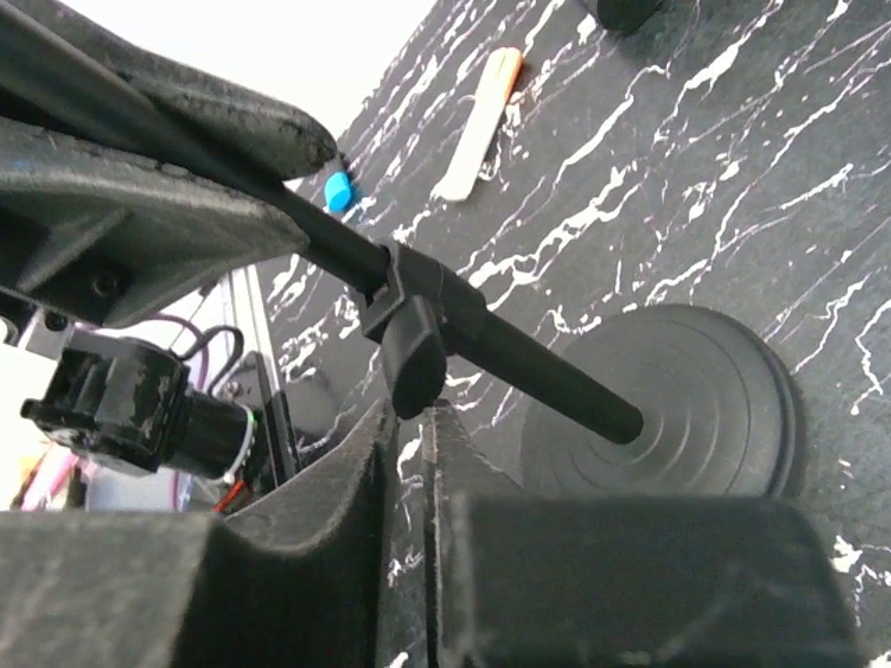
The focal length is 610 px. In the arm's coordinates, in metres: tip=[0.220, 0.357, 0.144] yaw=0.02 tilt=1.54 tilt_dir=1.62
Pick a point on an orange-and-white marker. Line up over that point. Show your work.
Orange-and-white marker: pixel (503, 66)
Where the gripper would land: (657, 537)
Error right in the picture ≈ -0.022 m
Error up in the picture ≈ 0.335 m
Picture right, in the arm's axes = (cos(yaw), sin(yaw)) = (cos(0.02), sin(0.02)) = (1.000, 0.020)
Picture up, in the arm's axes = (-sin(yaw), cos(yaw)) = (-0.020, 1.000)
Move = error right × picture right + error up × picture up = -0.022 × (1.000, 0.020) + 0.335 × (-0.020, 1.000) = (-0.029, 0.335) m
Goal = tip + move = (0.220, 0.357) + (-0.029, 0.335) = (0.191, 0.692) m
Length of the move = √((-0.029)² + 0.335²) = 0.336 m
Lined up already (within 0.02 m)? 0.336 ≥ 0.02, so no
